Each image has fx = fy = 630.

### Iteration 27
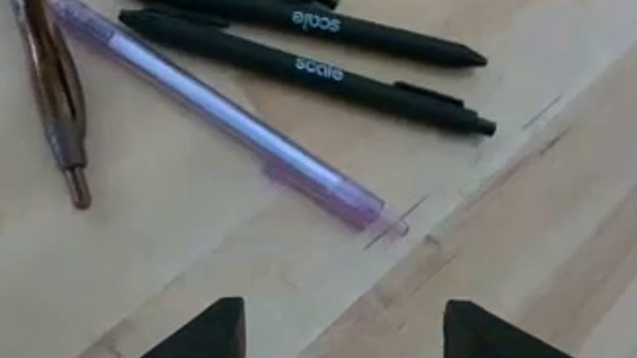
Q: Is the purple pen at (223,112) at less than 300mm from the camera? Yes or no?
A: yes

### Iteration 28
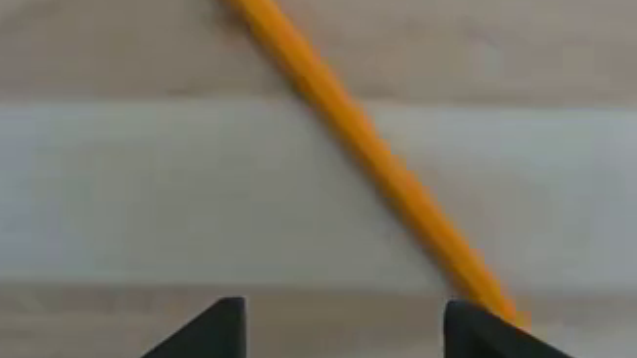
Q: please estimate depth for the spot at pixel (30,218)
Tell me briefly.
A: Around 153mm.
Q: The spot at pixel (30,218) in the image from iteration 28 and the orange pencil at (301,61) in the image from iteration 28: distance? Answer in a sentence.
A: The distance is about 77mm.
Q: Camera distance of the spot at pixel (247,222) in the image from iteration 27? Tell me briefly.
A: Close to 220mm.

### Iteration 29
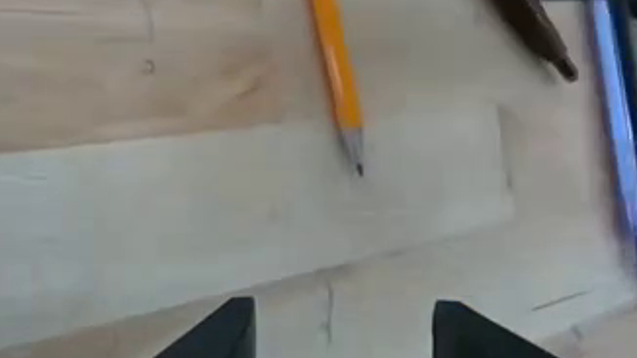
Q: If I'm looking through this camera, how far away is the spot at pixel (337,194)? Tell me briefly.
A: 196mm from the camera.
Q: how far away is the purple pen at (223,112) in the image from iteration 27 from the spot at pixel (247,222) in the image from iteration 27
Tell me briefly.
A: Roughly 40mm.

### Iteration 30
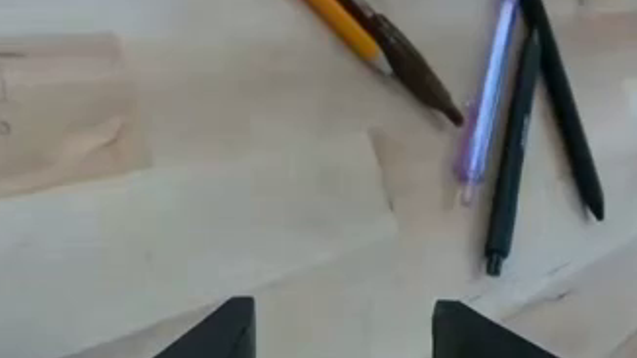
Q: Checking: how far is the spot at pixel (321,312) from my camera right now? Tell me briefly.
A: Depth: 216mm.
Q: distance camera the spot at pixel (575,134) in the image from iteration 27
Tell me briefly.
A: Roughly 276mm.
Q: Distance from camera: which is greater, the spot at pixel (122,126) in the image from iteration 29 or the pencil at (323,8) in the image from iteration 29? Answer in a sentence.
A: The pencil at (323,8) in the image from iteration 29, it's more distant.
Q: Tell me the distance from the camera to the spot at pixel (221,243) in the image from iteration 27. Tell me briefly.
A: Roughly 215mm from the viewpoint.
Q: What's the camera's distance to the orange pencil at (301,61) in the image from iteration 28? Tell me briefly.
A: Approximately 149mm.
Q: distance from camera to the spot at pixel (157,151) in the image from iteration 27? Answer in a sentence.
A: I'd estimate 216mm.
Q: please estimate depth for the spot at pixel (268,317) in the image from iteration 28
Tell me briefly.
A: 156mm or so.
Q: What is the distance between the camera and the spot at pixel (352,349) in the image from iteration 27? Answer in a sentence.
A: The depth is 221mm.
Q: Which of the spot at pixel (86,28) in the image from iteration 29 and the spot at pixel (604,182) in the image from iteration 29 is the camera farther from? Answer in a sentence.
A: The spot at pixel (604,182) in the image from iteration 29 is further away.
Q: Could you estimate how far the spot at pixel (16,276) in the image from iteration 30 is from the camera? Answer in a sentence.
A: Its depth is about 157mm.
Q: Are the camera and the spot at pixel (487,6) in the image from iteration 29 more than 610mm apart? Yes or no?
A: no
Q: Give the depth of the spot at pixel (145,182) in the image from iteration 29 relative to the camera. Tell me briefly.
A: 162mm.
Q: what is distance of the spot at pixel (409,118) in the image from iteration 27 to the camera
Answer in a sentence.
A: I'd say 250mm.
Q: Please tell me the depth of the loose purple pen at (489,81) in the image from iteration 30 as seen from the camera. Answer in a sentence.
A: That's 311mm.
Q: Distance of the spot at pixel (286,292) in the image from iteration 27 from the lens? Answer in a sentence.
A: I'd estimate 218mm.
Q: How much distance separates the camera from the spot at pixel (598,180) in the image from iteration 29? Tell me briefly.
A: About 275mm from the camera.
